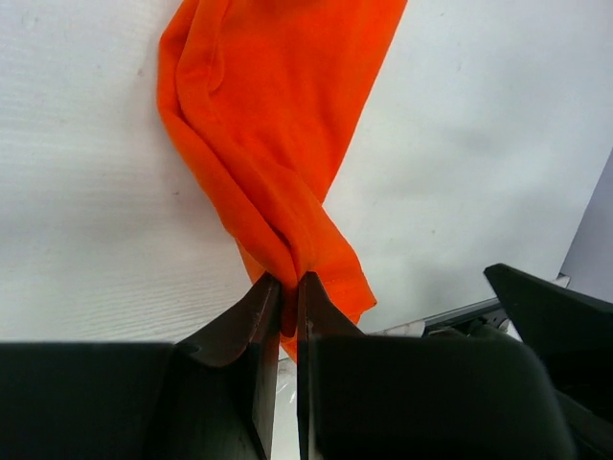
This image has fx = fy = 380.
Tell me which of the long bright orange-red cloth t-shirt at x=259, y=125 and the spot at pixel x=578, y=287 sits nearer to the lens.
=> the long bright orange-red cloth t-shirt at x=259, y=125
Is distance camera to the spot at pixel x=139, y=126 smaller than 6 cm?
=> no
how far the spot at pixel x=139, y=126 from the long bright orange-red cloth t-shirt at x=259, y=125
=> around 5.3 cm
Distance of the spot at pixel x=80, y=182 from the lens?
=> around 15.5 cm
